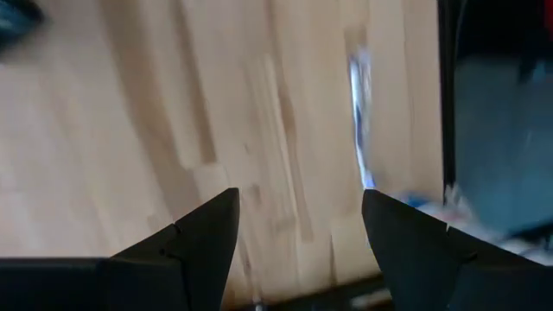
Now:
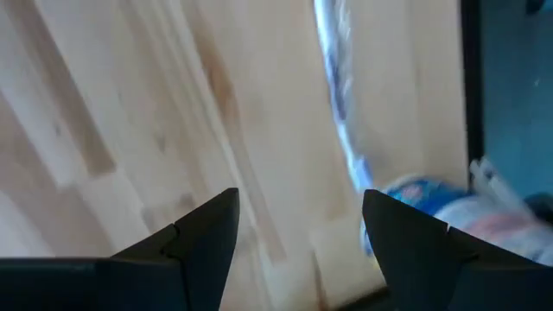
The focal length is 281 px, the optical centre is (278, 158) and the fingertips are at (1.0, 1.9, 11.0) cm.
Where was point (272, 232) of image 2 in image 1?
[306, 218]
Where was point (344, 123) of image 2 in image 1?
[361, 150]
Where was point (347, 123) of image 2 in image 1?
[363, 150]
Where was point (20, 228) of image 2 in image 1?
[154, 192]
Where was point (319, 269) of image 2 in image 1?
[333, 252]
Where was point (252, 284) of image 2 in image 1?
[287, 256]
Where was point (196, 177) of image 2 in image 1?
[264, 173]
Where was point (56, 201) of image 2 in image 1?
[179, 177]
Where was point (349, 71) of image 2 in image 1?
[368, 117]
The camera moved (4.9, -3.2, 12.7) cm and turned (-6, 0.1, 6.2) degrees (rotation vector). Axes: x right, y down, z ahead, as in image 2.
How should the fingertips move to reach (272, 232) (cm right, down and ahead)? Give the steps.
In image 1: (306, 218)
Lens distortion: small
With the camera's turn undone = (306, 218) rotated by (6, -0.1, -6.2) degrees = (310, 185)
Shift in y = 185 - 232 = -47 px
Pixels from centre = 185 - 158 = 27 px
Depth = (focal length × move down - pixels from centre × move ahead) / shift = (281 × (-3.2) - 27 × 12.7) / (-47) = (-899.2 - 342.9) / (-47) = -1242.1 / (-47) = 26.4 cm
Right of the camera = (x - centre x) × depth / focal length = (272 - 278) × 26.4 / 281 = -0.6 cm
Down from the camera = (y - centre y) × depth / focal length = (232 - 158) × 26.4 / 281 = 7.0 cm
Offset = (right, down, depth) - fingertips = (-0.6, 7.0, 26.4) - (1.0, 1.9, 11.0) = (-1.6, 5.1, 15.4) cm
Between the fingers? no
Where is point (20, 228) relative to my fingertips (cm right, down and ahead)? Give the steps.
In image 1: (154, 192)
Lens distortion: small
With the camera's turn undone = (154, 192) rotated by (6, -0.1, -6.2) degrees = (157, 176)
Shift in x = 157 - 20 = 137 px
Pixels from centre = 157 - 278 = -121 px
Depth = (focal length × move right - pixels from centre × move ahead) / shift = (281 × 4.9 - (-121) × 12.7) / 137 = (1376.9 - (-1536.7)) / 137 = 2913.6 / 137 = 21.3 cm
Right of the camera ≈ -19.8 cm
Down from the camera ≈ 5.4 cm
Offset = (right, down, depth) - fingertips = (-19.8, 5.4, 21.3) - (1.0, 1.9, 11.0) = (-20.8, 3.5, 10.3) cm
Between the fingers? no
